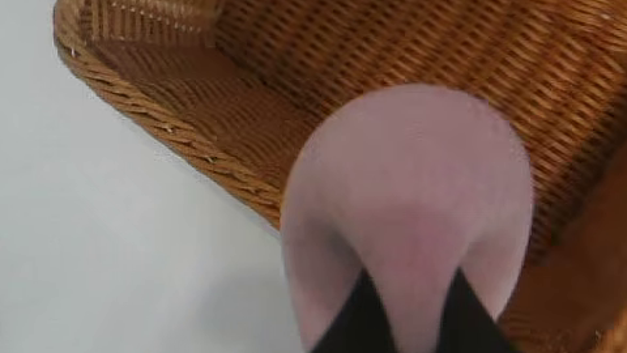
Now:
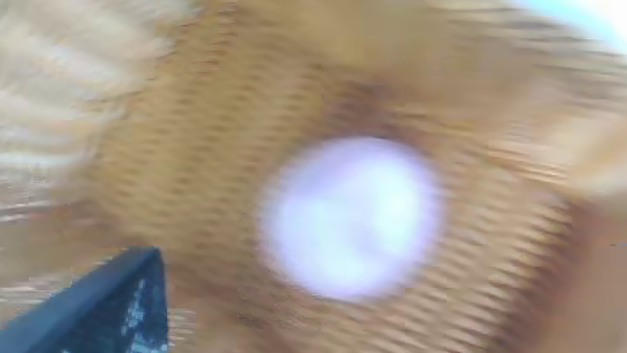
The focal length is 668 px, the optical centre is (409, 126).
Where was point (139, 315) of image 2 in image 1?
on the gripper
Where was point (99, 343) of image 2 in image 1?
on the gripper
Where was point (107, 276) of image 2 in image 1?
on the gripper
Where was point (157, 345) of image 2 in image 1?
on the gripper
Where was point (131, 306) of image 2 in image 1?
on the gripper
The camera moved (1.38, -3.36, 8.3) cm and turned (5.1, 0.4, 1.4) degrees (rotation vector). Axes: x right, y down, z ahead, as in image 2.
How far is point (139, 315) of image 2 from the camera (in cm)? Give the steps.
Match in image 1: it moves with the camera, so can't triangulate
Depth: about 10.9 cm
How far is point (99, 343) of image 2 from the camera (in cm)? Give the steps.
Match in image 1: it moves with the camera, so can't triangulate
Depth: about 9.7 cm
